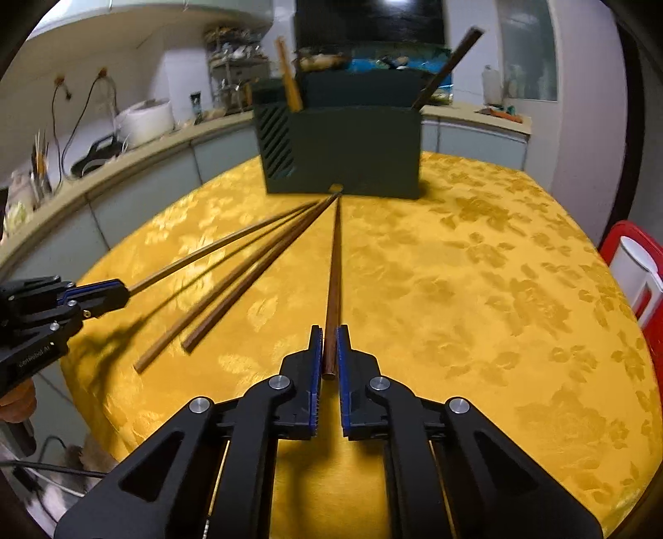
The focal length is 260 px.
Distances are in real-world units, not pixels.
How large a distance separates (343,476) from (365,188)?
29.7 centimetres

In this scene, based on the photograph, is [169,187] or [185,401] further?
[169,187]

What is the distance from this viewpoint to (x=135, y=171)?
1.822 feet

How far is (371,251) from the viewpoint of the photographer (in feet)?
0.713

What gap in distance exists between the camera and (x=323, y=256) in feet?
0.712

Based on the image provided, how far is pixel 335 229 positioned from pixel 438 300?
12.5cm

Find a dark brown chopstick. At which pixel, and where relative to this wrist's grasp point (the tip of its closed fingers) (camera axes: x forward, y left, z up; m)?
(335,257), offset (0.082, -0.004, 0.049)

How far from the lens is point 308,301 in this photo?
17.7cm

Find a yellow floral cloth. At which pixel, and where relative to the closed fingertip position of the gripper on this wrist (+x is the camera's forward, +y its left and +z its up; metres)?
[497,290], offset (0.038, -0.130, 0.022)

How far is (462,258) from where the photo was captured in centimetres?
20.3

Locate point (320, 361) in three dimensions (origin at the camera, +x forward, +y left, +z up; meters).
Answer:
(0.097, 0.004, -0.035)

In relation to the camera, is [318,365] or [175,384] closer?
[318,365]

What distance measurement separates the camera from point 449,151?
86.1 centimetres

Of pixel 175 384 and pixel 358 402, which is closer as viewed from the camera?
pixel 358 402

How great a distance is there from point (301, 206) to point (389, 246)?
13.1 cm

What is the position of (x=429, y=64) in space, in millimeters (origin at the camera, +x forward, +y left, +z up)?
(1010, -568, 1180)

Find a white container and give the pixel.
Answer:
(638,265)

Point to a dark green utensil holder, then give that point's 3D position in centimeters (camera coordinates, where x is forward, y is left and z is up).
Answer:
[342,145], at (27.6, -1.6, 14.9)

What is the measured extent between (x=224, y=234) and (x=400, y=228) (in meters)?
0.187

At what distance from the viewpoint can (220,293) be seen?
188 mm

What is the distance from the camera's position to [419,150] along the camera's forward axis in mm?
259
